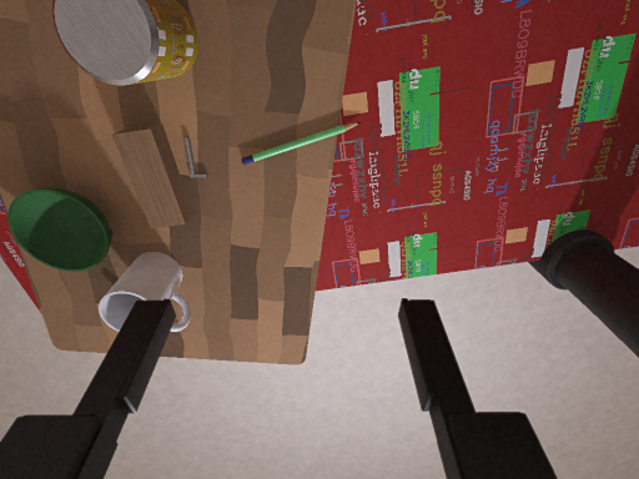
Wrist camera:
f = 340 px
the spot at pixel [341, 19] offset from gripper (L/R) - right 37 millimetres
fingertip distance (the can) - 248 millimetres
the hex key sideways distance from gripper - left 134 millimetres
